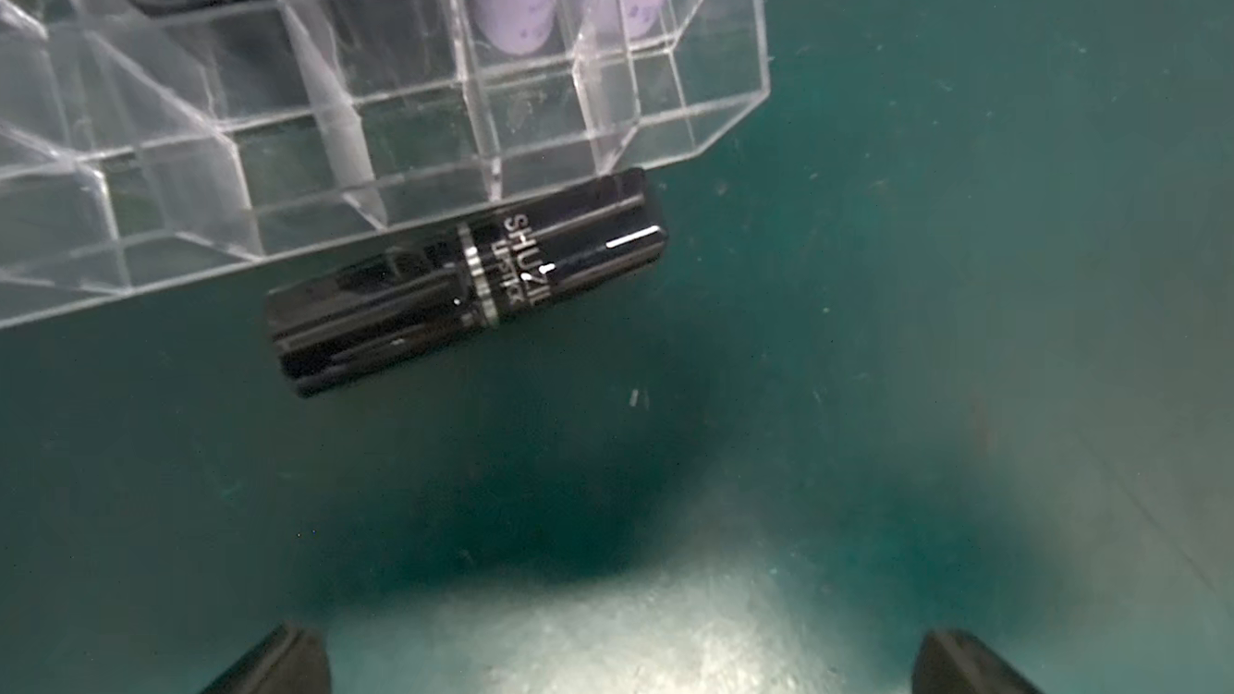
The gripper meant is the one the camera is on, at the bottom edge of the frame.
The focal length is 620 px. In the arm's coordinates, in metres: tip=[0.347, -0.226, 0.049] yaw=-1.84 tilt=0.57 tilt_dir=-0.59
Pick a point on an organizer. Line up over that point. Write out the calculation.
Organizer: at (128, 156)
Spot straight below the gripper: (586, 579)
Offset right in the picture ~ -0.089 m
Offset up in the picture ~ 0.081 m
Picture right, in the arm's axes = (cos(yaw), sin(yaw)) = (cos(-1.84), sin(-1.84)) = (-0.266, -0.964)
Picture up, in the arm's axes = (-sin(yaw), cos(yaw)) = (0.964, -0.266)
Move = offset right * picture right + offset up * picture up = -0.089 * (-0.266, -0.964) + 0.081 * (0.964, -0.266) = (0.102, 0.064) m
Target = tip + move = (0.347, -0.226) + (0.102, 0.064) = (0.449, -0.162) m
Length of the move = sqrt(0.102**2 + 0.064**2) = 0.120 m
Lined up before the move (within 0.02 m)? 0.120 >= 0.02, so no
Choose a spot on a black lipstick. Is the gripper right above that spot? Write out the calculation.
Black lipstick: at (375, 314)
Spot straight below the gripper: (586, 579)
Offset right in the picture ~ -0.041 m
Offset up in the picture ~ 0.052 m
Picture right, in the arm's axes = (cos(yaw), sin(yaw)) = (cos(-1.84), sin(-1.84)) = (-0.266, -0.964)
Picture up, in the arm's axes = (-sin(yaw), cos(yaw)) = (0.964, -0.266)
Move = offset right * picture right + offset up * picture up = -0.041 * (-0.266, -0.964) + 0.052 * (0.964, -0.266) = (0.061, 0.026) m
Target = tip + move = (0.347, -0.226) + (0.061, 0.026) = (0.408, -0.200) m
Length of the move = sqrt(0.061**2 + 0.026**2) = 0.066 m
Lined up (within 0.02 m)? 0.066 >= 0.02, so no
